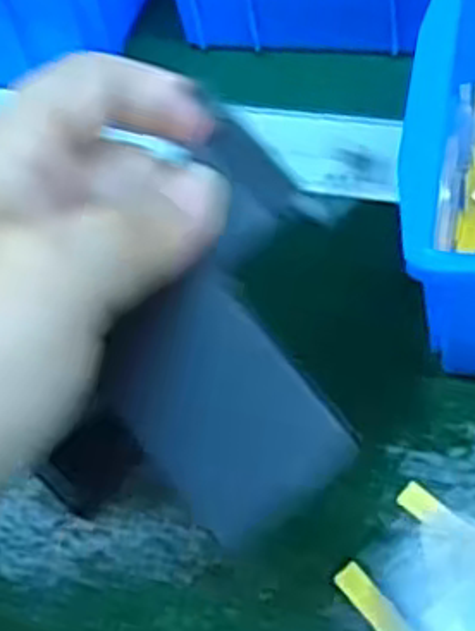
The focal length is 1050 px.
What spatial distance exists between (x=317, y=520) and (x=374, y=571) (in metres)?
0.021

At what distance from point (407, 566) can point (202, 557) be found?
0.055 m

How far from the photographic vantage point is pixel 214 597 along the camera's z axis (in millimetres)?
290

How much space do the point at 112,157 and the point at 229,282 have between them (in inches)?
1.61

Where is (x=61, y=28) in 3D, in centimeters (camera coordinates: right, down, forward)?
(-6.9, -11.3, 40.9)

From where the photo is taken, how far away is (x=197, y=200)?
237 mm

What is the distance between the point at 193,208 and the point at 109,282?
0.036 m

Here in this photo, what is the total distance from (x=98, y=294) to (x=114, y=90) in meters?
0.060

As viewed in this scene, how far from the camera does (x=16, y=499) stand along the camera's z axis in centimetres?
32.0

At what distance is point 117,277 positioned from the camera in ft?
0.687

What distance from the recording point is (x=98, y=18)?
0.413 metres

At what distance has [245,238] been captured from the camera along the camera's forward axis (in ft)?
0.788

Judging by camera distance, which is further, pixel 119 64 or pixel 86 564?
pixel 86 564

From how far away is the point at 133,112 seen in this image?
0.246 metres

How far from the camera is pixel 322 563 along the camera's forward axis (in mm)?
289

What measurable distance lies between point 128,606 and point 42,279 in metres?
0.127

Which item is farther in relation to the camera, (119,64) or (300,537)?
(300,537)

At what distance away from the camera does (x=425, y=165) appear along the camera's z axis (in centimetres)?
28.7

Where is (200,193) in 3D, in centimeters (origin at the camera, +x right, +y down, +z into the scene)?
(-0.8, -2.8, 23.8)

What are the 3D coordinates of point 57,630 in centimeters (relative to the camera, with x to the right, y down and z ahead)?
(-4.6, 8.0, 29.2)
